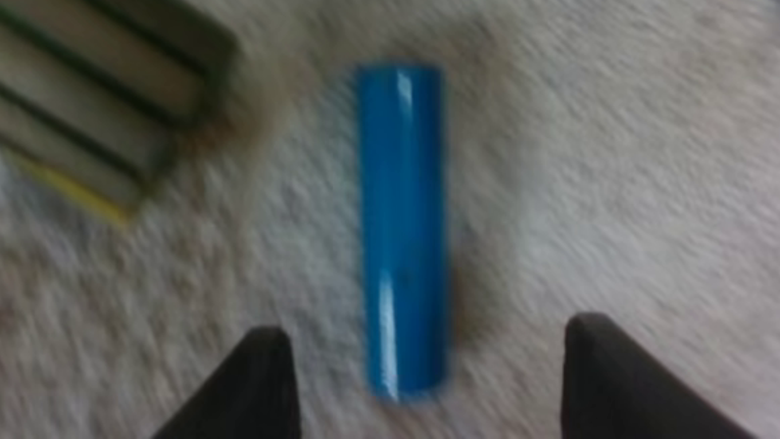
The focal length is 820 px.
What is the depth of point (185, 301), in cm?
16.2
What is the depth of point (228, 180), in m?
0.160
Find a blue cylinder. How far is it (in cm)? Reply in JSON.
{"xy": [400, 126], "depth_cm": 14.7}
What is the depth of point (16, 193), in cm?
15.8
